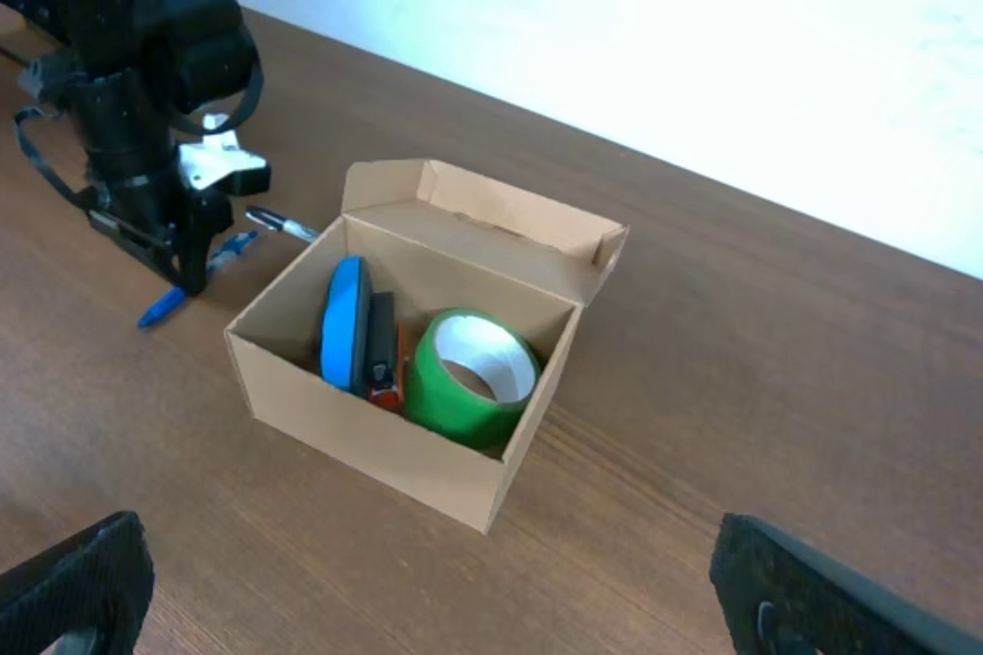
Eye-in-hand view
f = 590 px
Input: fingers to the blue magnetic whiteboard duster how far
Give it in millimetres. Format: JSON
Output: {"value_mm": 327}
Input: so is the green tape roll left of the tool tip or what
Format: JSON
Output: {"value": false}
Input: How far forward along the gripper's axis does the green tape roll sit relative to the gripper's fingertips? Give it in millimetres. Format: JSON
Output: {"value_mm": 323}
